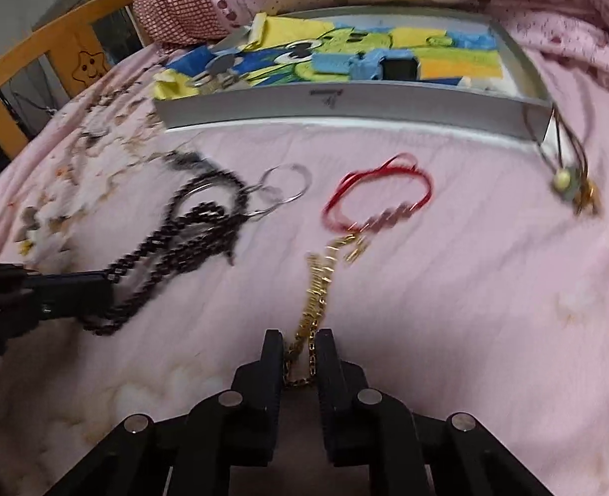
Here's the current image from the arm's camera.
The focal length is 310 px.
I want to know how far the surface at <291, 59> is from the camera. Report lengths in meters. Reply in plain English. Estimated at 0.307 m.
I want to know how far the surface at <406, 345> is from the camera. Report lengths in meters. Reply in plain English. Estimated at 0.110 m.
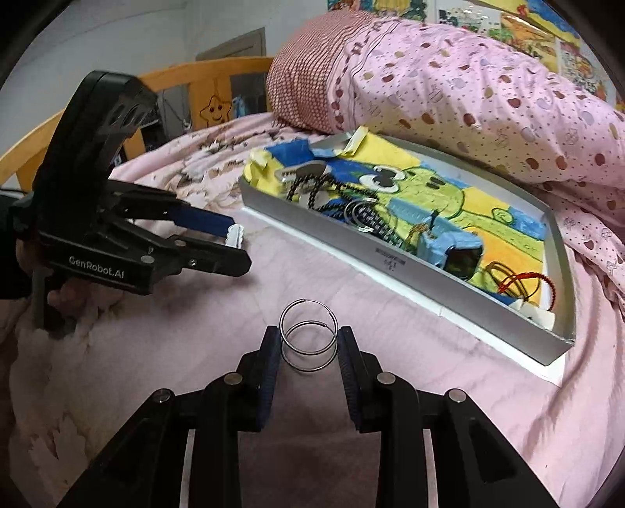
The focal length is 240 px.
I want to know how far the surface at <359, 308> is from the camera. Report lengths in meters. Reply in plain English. Estimated at 0.155 m.
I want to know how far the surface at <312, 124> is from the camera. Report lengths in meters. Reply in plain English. Estimated at 0.443 m.
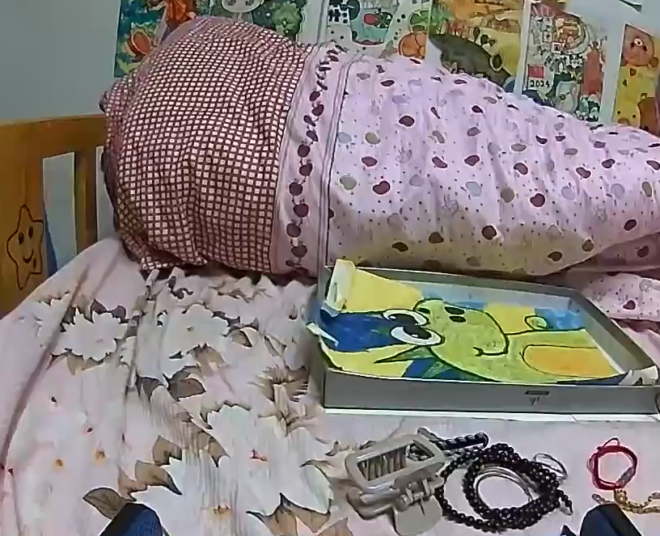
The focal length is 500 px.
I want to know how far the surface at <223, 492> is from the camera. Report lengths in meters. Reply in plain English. Estimated at 0.279 m.
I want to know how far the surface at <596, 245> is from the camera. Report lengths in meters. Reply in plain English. Estimated at 0.569 m.
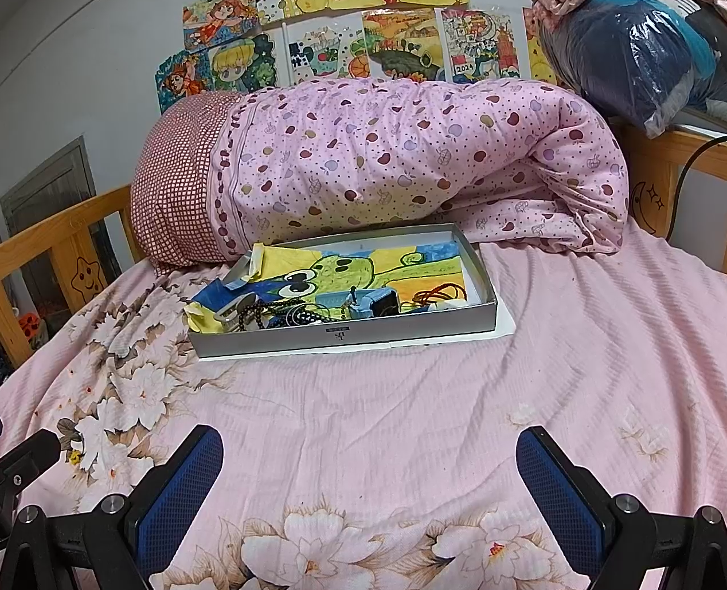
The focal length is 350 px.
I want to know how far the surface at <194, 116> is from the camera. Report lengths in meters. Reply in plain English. Estimated at 0.623 m.
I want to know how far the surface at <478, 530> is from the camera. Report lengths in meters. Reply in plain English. Estimated at 0.162 m.
